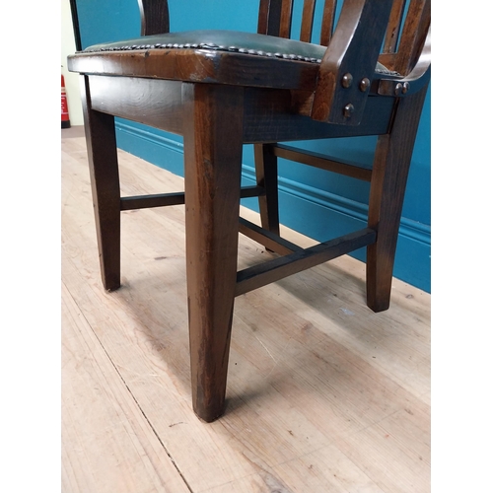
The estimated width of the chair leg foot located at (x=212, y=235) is 6.5 centimeters.
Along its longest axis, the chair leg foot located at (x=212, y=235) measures 45.7 centimeters.
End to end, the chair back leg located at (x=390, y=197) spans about 40.9 centimeters.
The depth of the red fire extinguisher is 355.2 centimeters.
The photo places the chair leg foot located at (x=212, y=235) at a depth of 76.6 centimeters.
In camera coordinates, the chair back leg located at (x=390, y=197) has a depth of 107.6 centimeters.
